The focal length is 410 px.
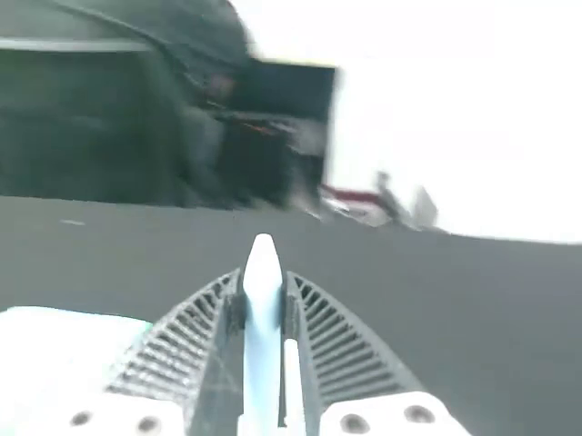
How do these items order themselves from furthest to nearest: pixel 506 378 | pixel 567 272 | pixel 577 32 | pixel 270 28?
pixel 270 28 > pixel 577 32 > pixel 567 272 > pixel 506 378

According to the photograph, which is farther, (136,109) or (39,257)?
(136,109)

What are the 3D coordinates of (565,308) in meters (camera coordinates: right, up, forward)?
(0.275, -0.094, 0.407)

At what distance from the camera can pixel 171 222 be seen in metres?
0.507

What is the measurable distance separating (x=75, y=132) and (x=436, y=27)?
1242 millimetres

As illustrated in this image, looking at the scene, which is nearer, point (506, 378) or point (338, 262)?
point (506, 378)

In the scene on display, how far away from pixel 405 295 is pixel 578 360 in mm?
155

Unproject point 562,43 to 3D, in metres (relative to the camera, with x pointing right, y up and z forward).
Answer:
(0.835, 0.516, 1.243)

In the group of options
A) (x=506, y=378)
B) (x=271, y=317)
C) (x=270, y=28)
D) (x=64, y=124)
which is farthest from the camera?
(x=270, y=28)

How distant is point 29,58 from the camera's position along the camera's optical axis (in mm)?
620

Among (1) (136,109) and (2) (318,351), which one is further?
(1) (136,109)

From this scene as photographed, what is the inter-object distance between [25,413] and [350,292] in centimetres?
29.2

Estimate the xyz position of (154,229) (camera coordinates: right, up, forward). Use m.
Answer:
(-0.159, -0.019, 0.497)

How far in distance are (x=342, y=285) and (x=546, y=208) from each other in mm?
1310

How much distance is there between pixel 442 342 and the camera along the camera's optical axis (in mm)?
376

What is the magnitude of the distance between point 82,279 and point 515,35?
4.674 feet

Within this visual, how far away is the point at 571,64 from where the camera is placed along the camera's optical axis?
125.5 centimetres

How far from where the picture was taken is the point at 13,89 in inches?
24.72

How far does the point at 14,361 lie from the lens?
1.116 feet

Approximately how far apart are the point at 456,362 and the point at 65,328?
347 mm

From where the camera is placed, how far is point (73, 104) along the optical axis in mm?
661

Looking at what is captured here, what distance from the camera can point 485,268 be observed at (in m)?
0.452

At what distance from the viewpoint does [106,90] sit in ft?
2.202
